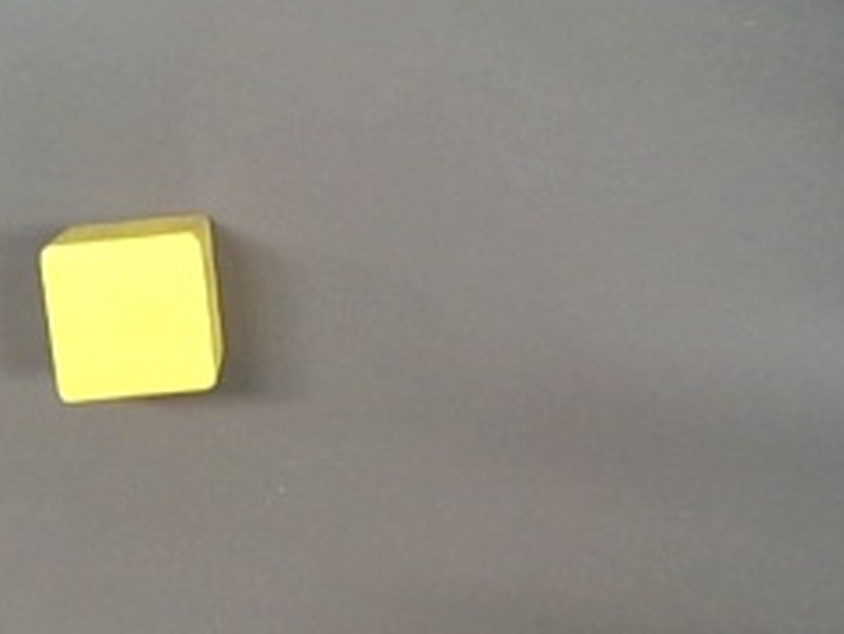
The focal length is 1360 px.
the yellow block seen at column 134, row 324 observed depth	41.7 cm
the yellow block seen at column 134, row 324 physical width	5.3 cm
